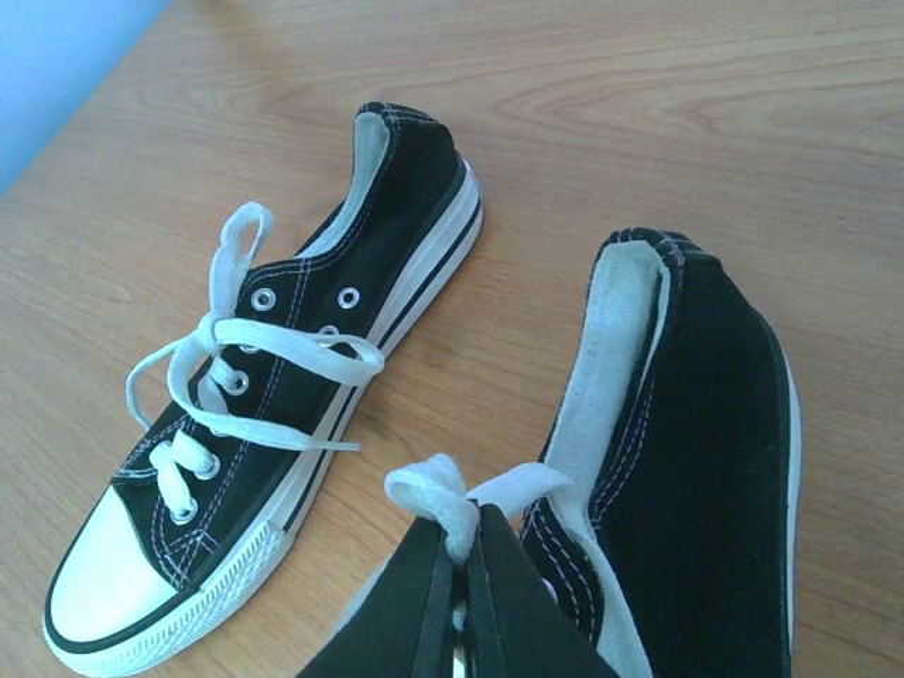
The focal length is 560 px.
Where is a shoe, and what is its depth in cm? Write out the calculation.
Pixel: (202, 509)
Opposite edges: (173, 343), (342, 450)
Span in pixels = √((342 - 173)² + (450 - 343)²) = 200 px
Actual span ≈ 7.6 cm
Depth = focal length · actual span / span in pixels = 560 · 7.6 / 200 = 21.3 cm
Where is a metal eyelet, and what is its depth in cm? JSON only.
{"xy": [264, 297], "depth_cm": 22.3}
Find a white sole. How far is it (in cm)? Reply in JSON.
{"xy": [269, 537], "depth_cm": 20.6}
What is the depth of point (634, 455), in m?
0.146
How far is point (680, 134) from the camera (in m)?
0.235
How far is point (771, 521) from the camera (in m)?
0.129
